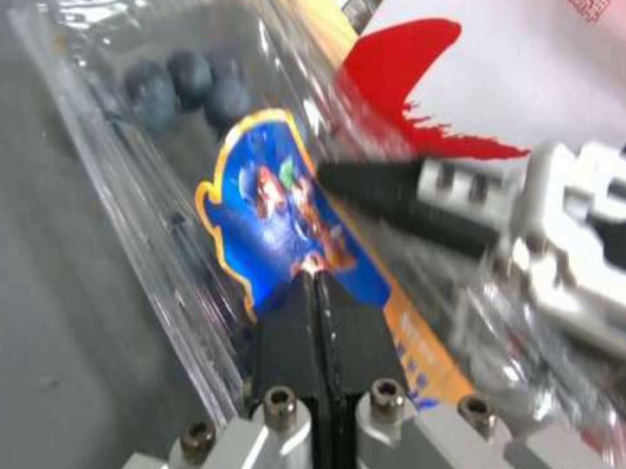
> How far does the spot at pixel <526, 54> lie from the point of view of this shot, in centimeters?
About 26.5 centimeters.
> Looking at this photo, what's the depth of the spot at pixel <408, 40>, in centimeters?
Maybe 31.1 centimeters.
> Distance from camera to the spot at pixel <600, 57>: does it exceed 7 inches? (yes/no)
Yes
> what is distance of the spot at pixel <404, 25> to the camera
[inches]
Roughly 12.3 inches.
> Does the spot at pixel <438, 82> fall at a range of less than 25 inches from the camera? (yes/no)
Yes
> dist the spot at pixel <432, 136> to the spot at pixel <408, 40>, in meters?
Estimated: 0.056 meters.
